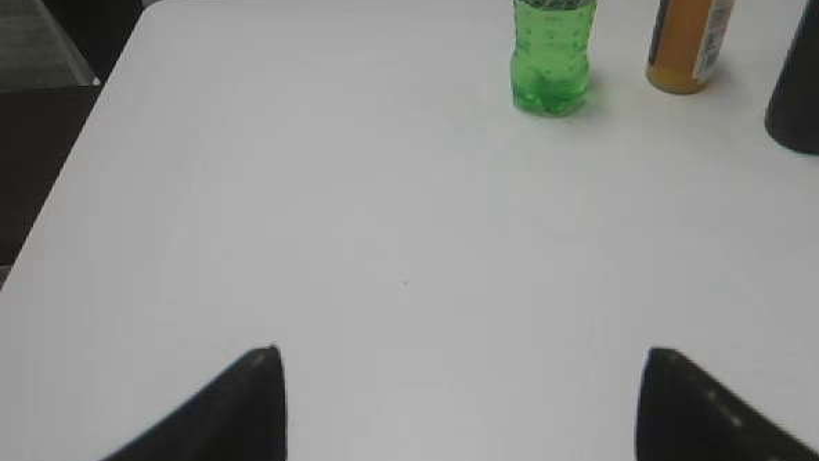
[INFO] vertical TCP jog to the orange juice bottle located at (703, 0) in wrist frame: 4.8 centimetres up.
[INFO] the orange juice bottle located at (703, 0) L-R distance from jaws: 17.6 centimetres right.
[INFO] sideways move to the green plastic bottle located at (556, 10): 7.2 centimetres right.
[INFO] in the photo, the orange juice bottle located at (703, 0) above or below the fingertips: Above.
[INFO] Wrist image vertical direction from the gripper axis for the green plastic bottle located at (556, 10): Up.
